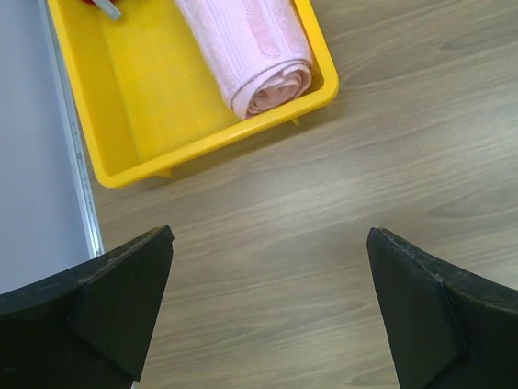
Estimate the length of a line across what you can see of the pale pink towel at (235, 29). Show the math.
Physical size ≈ 8.7 cm
Endpoints: (200, 46), (291, 4)
Apparent size = √((291 − 200)² + (46 − 4)²) = 100 px
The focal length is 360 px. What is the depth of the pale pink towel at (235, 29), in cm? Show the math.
Depth = focal length × physical size ÷ apparent size = 360 × 8.7 ÷ 100 = 31.3 cm
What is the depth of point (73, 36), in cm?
36.6
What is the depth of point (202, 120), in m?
0.385
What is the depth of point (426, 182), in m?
0.336
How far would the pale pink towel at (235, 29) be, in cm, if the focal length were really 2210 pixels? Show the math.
Depth = focal length × physical size ÷ apparent size = 2210 × 8.7 ÷ 100 = 192.3 cm
